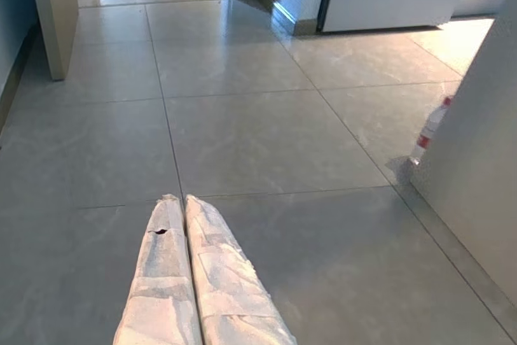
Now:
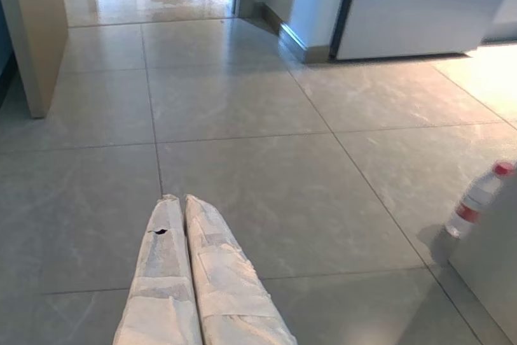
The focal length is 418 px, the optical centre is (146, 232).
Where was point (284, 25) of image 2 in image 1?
[276, 3]
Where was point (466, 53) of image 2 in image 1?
[437, 26]
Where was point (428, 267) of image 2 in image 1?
[393, 185]
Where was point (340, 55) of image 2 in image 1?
[325, 27]
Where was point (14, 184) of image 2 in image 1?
[41, 131]
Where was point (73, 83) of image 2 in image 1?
[86, 52]
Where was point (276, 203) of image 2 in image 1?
[268, 142]
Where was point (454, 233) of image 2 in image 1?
[416, 162]
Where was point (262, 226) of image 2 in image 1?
[256, 158]
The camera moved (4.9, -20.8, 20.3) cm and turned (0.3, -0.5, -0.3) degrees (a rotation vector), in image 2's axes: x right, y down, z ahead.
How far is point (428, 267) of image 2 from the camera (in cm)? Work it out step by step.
In image 1: (393, 185)
Lens distortion: small
Corrected for the turn = (393, 185) rotated by (-0.3, 0.5, 0.3) degrees = (398, 188)
Disparity in y = 188 − 267 = -79 px
Pixels from centre = 188 − 232 = -44 px
Depth = (focal length × move down − pixels from centre × move ahead) ÷ disparity = (418 × (-20.8) − (-44) × 20.3) ÷ (-79) = (-8694.4 − (-893.2)) ÷ (-79) = -7801.2 ÷ (-79) = 98.7 cm
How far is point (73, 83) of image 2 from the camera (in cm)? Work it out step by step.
In image 1: (86, 52)
Lens distortion: small
Corrected for the turn = (86, 52) rotated by (-0.3, 0.5, 0.3) degrees = (91, 55)
Disparity in y = 55 − 83 = -28 px
Pixels from centre = 55 − 232 = -177 px
Depth = (focal length × move down − pixels from centre × move ahead) ÷ disparity = (418 × (-20.8) − (-177) × 20.3) ÷ (-28) = (-8694.4 − (-3593.1)) ÷ (-28) = -5101.3 ÷ (-28) = 182.2 cm
